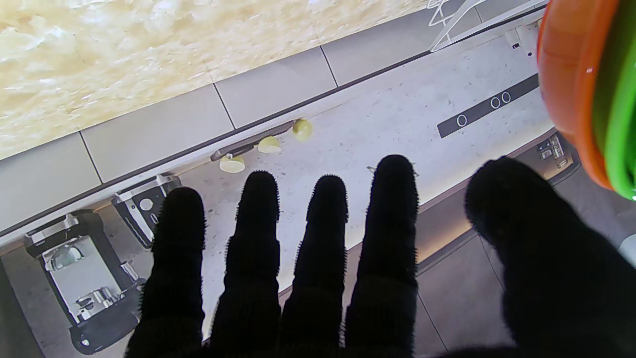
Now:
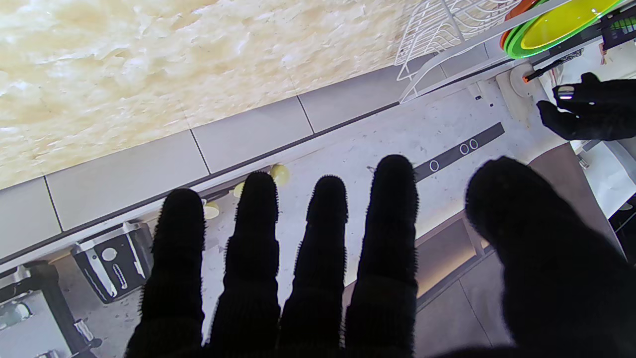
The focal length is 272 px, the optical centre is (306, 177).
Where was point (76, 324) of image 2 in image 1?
[123, 265]
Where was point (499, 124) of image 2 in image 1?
[535, 76]
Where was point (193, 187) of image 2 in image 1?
[218, 142]
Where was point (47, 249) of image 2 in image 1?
[90, 199]
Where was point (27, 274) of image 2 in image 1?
[75, 221]
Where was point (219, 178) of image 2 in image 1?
[244, 133]
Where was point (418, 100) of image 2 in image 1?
[449, 49]
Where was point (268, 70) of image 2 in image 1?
[293, 15]
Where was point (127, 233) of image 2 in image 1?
[161, 186]
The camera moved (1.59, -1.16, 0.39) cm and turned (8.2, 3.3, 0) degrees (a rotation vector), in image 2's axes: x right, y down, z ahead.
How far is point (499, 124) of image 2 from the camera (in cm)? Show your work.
Same point in image 1: (535, 76)
Lens distortion: small
Without the rotation = (535, 76) rotated by (-8.2, -3.3, 0) degrees = (501, 122)
Parallax in x = 501 - 499 = 2 px, too small to triangulate
Estimated depth ≈ 83.9 cm
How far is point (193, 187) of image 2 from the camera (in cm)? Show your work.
Same point in image 1: (218, 142)
Lens distortion: small
Without the rotation = (218, 142) rotated by (-8.2, -3.3, 0) degrees = (201, 181)
Parallax in x = 201 - 193 = 8 px, too small to triangulate
Estimated depth ≈ 47.9 cm
